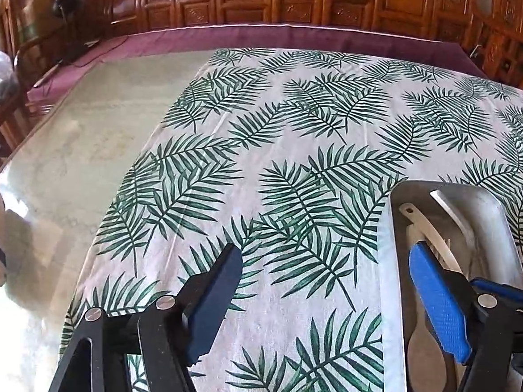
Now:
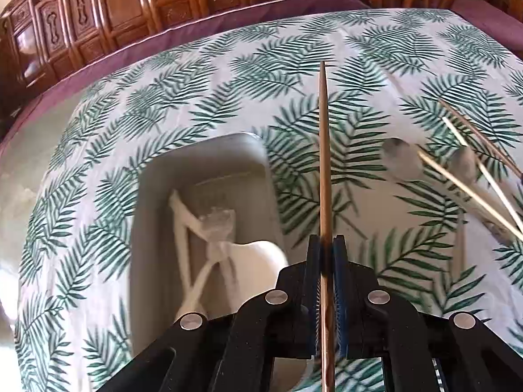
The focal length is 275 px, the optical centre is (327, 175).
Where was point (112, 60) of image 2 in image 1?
[219, 32]
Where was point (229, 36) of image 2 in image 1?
[389, 65]
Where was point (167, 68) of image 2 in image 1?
[328, 71]
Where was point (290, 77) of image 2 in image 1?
[464, 135]
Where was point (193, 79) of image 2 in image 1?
[367, 97]
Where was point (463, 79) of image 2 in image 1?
out of view
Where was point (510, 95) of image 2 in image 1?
out of view
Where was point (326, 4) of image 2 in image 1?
[445, 57]
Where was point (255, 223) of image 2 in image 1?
[466, 266]
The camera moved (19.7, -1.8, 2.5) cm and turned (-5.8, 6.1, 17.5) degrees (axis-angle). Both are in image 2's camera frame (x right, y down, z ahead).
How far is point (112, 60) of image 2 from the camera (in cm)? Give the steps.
Same point in image 1: (219, 32)
Lens distortion: too large to triangulate
Estimated depth ≈ 80.5 cm
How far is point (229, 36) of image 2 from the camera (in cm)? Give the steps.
Same point in image 1: (389, 65)
Lens distortion: too large to triangulate
Estimated depth ≈ 49.8 cm
